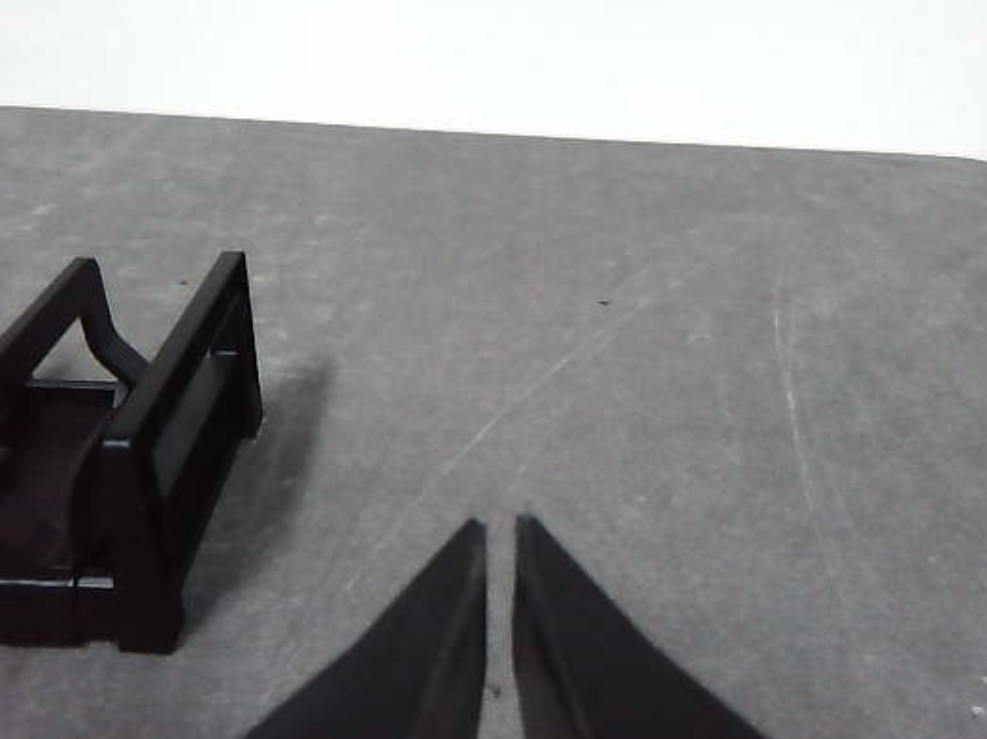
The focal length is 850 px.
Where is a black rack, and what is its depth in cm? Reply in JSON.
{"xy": [27, 557], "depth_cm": 24.5}
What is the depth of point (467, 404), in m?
0.38
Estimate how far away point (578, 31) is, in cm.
67.2
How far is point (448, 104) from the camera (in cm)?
70.3
